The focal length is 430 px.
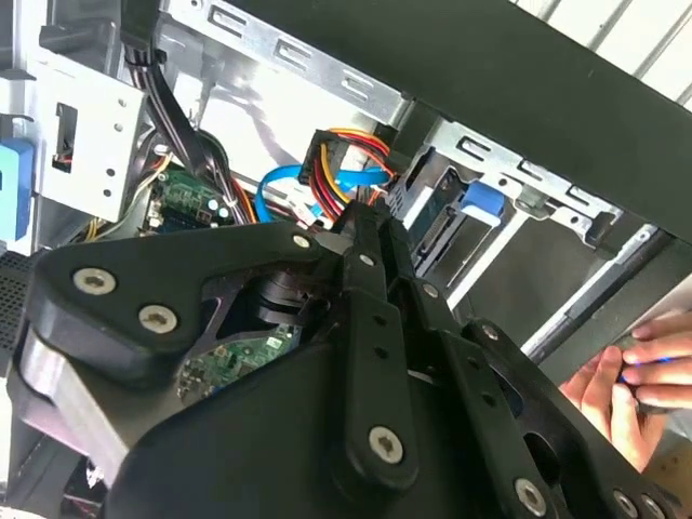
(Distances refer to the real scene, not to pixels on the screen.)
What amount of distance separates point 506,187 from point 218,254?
0.400 ft

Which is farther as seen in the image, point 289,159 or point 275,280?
point 289,159

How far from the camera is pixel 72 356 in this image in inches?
2.56

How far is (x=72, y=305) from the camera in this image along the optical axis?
63 mm

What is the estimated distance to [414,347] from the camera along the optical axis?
0.11 meters

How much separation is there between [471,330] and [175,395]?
0.256 feet

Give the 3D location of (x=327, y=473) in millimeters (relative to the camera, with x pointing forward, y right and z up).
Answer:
(62, -2, -31)

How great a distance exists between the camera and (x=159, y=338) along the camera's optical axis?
6.6 cm

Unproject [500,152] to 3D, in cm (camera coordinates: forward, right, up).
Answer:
(15.0, 5.5, 3.7)

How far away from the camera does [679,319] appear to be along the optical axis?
15.13 inches

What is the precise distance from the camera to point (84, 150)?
0.17 meters

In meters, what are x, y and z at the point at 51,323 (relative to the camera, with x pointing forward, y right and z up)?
(0.064, -0.044, -0.010)

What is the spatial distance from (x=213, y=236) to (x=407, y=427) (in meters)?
0.06

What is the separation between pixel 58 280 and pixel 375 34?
111 millimetres

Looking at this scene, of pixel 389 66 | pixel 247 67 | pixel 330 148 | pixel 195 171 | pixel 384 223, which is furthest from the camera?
pixel 247 67

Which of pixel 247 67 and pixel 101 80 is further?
pixel 247 67

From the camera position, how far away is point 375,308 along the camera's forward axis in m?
0.09

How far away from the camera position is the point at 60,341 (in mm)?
65

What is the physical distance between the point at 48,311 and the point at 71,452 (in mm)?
393

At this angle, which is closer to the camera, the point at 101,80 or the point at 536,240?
the point at 101,80

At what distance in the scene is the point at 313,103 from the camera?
12.11 inches

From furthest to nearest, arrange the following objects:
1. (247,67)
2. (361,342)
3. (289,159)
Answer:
(289,159), (247,67), (361,342)

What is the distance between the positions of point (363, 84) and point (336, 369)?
9.9 cm
